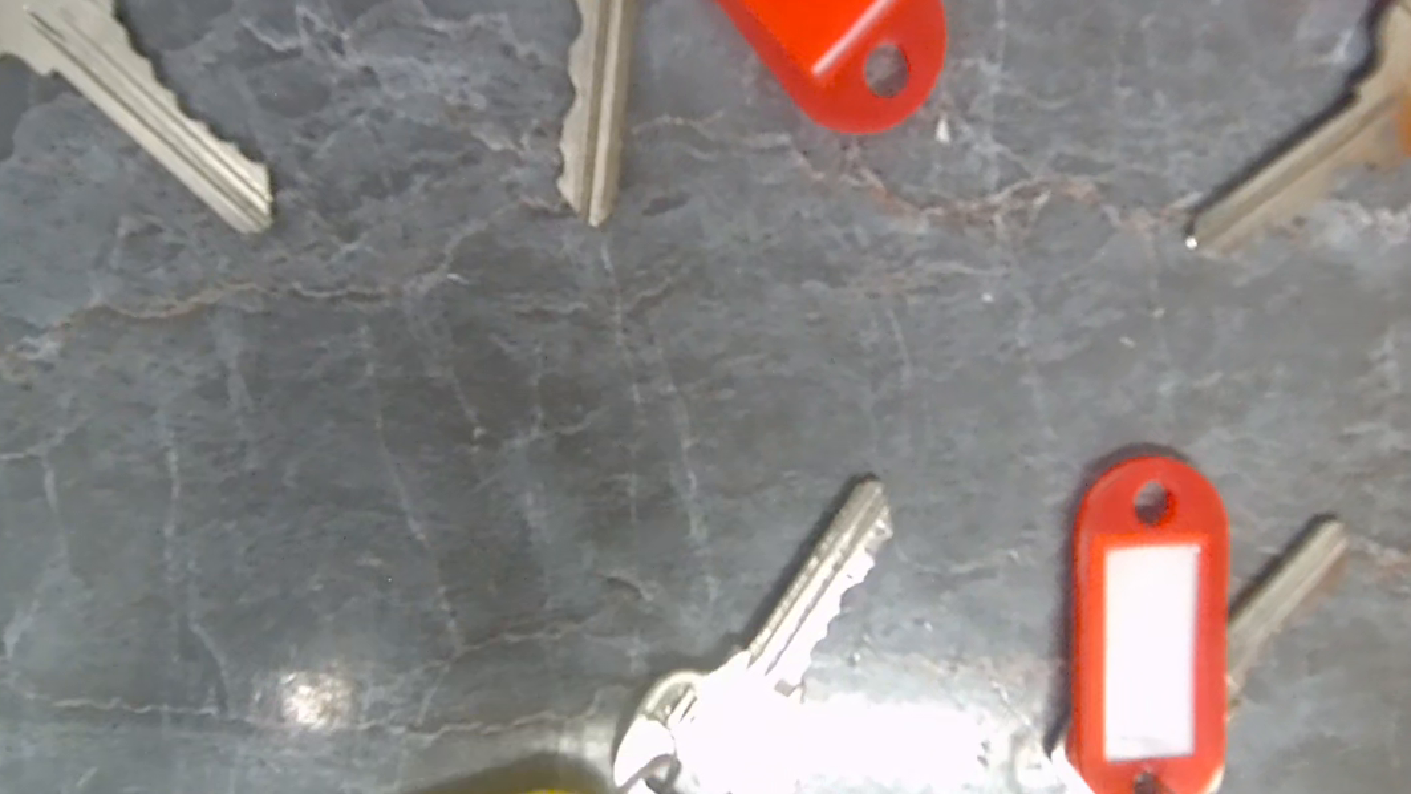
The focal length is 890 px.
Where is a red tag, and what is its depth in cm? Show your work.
Location: (1146, 749)
Endpoints: (1072, 634), (1226, 640)
Apparent size = sqrt((1226 - 1072)^2 + (640 - 634)^2) = 154 px
True size ≈ 2.3 cm
Distance = focal length * true size / apparent size = 890 * 2.3 / 154 = 13.3 cm
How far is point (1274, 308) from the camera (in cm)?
12.5
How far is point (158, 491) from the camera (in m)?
0.112
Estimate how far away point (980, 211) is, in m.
0.119
